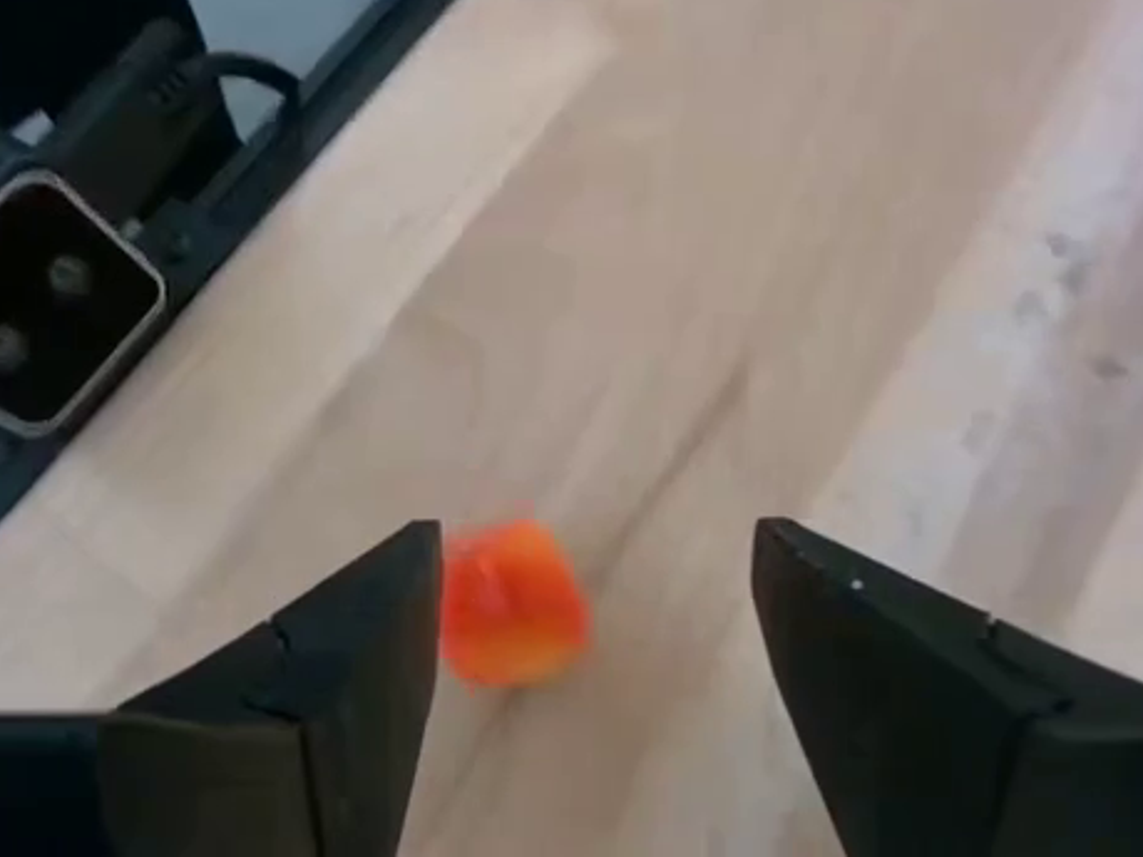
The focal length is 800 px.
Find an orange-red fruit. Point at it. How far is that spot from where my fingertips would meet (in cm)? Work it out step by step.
Where the fingertips would meet: pixel (595, 551), depth ~ 10.9 cm
Orange-red fruit: pixel (518, 622), depth ~ 12.6 cm
Forward = object depth - fingertip depth = 12.6 - 10.9 = 1.7 cm
Right of the fingertips ~ -1.0 cm
Down from the fingertips ~ 1.4 cm
Distance = sqrt(forward**2 + right**2 + down**2) = sqrt(1.7**2 + (-1.0)**2 + 1.4**2) = 2.4 cm
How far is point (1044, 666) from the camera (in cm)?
6.4
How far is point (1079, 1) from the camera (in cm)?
18.5
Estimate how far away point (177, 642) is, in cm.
15.8
